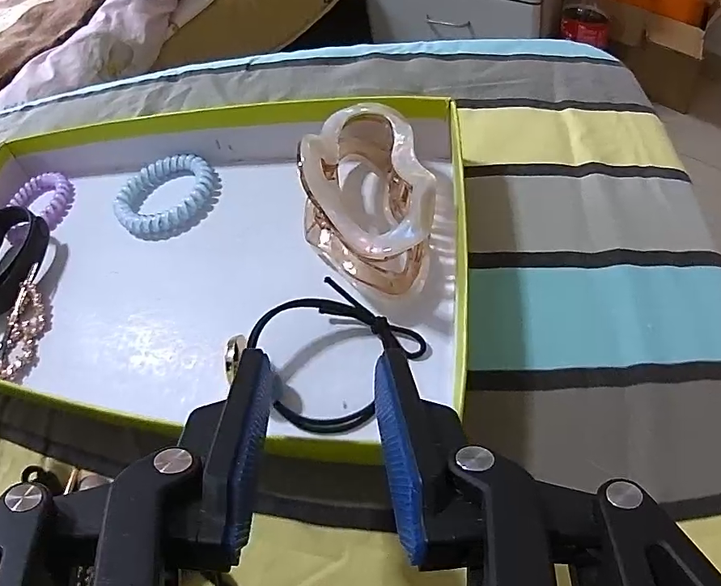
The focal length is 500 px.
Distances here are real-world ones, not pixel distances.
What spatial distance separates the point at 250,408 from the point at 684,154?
1.102m

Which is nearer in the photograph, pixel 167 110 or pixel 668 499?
pixel 668 499

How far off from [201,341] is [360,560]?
0.104 m

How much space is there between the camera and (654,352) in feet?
0.536

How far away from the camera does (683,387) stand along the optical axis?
0.154m

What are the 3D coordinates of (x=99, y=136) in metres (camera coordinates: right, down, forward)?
(-0.147, -0.086, 0.244)

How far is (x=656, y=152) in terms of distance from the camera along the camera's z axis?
217mm

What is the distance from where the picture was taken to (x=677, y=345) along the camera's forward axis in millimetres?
163

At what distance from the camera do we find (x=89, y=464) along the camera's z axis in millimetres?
167

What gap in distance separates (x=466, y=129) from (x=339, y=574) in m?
0.210

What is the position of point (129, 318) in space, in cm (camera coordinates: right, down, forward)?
(-10.0, 1.3, 20.1)

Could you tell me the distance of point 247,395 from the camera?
0.099 meters

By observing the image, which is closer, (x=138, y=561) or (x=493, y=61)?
(x=138, y=561)

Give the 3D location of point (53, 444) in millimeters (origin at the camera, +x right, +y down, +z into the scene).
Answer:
(-125, 67, 172)

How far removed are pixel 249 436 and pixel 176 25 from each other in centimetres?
77.1

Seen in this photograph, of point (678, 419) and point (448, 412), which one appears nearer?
point (448, 412)

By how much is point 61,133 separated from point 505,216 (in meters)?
0.248

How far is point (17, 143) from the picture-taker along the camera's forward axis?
0.824ft

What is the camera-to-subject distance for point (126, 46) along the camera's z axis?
567 mm

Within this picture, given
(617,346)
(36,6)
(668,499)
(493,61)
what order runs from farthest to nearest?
(36,6), (493,61), (617,346), (668,499)

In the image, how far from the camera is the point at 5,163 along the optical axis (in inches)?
9.98

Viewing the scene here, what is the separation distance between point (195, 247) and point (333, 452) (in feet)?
0.397

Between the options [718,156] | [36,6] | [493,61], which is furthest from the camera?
[718,156]
